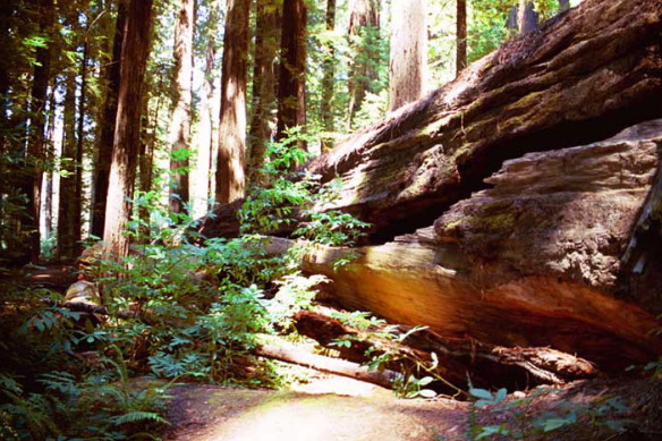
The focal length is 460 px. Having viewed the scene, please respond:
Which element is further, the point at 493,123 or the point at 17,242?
the point at 493,123

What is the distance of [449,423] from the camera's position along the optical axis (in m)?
3.55

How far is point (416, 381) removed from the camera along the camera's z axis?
4.77m

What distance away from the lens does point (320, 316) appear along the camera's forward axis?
19.6 ft

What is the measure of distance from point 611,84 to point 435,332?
3218 mm

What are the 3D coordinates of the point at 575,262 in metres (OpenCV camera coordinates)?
(2.09, 0.36, 3.85)

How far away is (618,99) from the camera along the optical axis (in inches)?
165

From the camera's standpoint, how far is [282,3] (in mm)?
13870

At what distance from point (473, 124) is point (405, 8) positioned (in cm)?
431

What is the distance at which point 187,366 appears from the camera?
5309 mm

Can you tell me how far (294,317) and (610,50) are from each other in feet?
15.8

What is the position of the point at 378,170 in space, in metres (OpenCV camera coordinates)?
(0.74, -0.78, 7.09)

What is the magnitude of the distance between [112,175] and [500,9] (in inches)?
397

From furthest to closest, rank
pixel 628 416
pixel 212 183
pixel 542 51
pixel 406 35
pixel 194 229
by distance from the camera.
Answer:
1. pixel 212 183
2. pixel 194 229
3. pixel 406 35
4. pixel 542 51
5. pixel 628 416

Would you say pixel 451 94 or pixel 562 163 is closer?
pixel 562 163

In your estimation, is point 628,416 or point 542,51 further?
point 542,51

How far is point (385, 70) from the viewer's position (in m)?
23.2

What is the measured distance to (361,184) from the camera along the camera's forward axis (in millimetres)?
7268

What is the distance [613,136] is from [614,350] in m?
1.93

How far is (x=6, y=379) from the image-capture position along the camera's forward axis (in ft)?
10.8

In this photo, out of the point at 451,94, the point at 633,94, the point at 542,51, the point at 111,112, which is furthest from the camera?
the point at 111,112

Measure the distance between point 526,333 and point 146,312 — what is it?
185 inches

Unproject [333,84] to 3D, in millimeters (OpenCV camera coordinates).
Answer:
(143, -6549, 21869)
